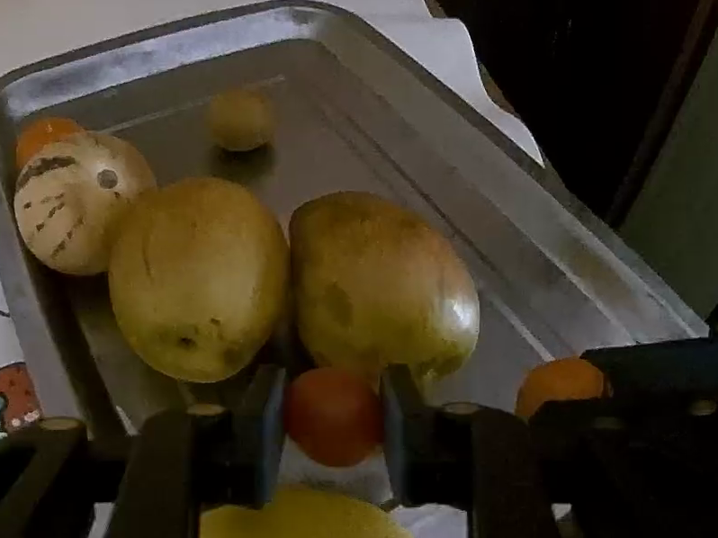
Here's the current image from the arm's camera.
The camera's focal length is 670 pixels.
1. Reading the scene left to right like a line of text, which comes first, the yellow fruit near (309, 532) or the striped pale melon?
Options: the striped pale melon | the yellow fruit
the striped pale melon
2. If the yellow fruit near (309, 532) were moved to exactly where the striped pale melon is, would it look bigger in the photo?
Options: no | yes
no
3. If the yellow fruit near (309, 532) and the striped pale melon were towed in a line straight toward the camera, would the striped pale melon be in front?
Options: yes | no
no
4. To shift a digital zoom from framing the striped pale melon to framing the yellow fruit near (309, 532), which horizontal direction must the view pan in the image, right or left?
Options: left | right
right
